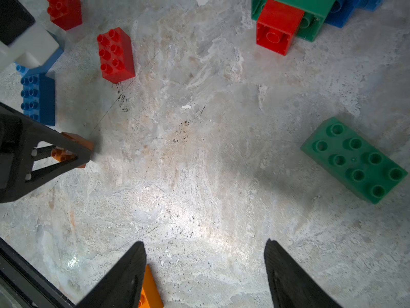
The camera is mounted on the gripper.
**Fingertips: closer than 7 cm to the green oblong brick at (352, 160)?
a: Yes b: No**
b

